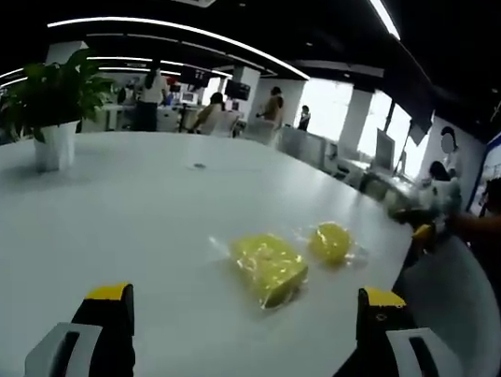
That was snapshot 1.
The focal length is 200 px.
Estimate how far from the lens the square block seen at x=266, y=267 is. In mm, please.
approximately 225 mm

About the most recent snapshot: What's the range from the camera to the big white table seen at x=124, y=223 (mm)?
approximately 264 mm

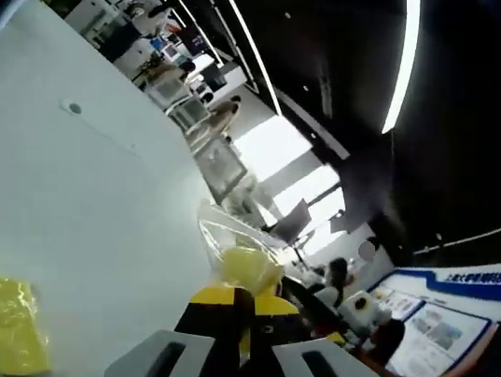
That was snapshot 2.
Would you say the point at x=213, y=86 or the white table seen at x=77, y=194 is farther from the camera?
the point at x=213, y=86

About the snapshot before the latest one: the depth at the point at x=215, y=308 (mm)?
approximately 187 mm

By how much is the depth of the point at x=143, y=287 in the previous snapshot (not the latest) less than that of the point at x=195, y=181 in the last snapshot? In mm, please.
607 mm

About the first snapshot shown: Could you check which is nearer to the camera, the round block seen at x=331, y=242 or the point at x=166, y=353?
the point at x=166, y=353

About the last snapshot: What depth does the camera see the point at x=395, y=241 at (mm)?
approximately 2937 mm

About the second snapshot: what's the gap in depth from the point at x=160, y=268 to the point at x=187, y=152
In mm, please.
approximately 624 mm

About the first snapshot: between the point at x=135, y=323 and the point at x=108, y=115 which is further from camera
the point at x=108, y=115

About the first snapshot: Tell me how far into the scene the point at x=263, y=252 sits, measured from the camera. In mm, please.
approximately 247 mm

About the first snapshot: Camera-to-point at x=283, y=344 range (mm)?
approximately 159 mm

